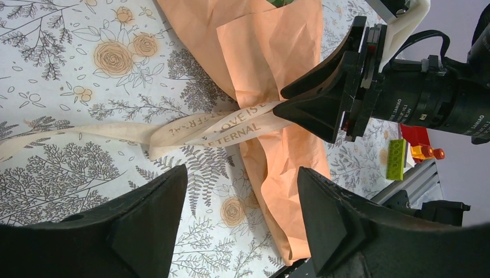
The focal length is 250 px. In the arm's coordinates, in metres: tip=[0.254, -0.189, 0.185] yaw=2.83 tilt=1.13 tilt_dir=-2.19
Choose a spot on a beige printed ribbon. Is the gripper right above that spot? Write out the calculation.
Beige printed ribbon: at (218, 130)
Spot straight below the gripper: (162, 177)
Offset right in the image ≈ 0.047 m
Offset up in the image ≈ 0.055 m
Image right, in the arm's axes = (cos(yaw), sin(yaw)) = (cos(2.83), sin(2.83)) = (-0.952, 0.307)
Image up, in the arm's axes = (-sin(yaw), cos(yaw)) = (-0.307, -0.952)
Move = offset right × image right + offset up × image up = 0.047 × (-0.952, 0.307) + 0.055 × (-0.307, -0.952) = (-0.062, -0.038) m
Goal = tip + move = (0.254, -0.189) + (-0.062, -0.038) = (0.192, -0.227) m
Length of the move = √((-0.062)² + (-0.038)²) = 0.073 m
Lined up (within 0.02 m)? 0.073 ≥ 0.02, so no
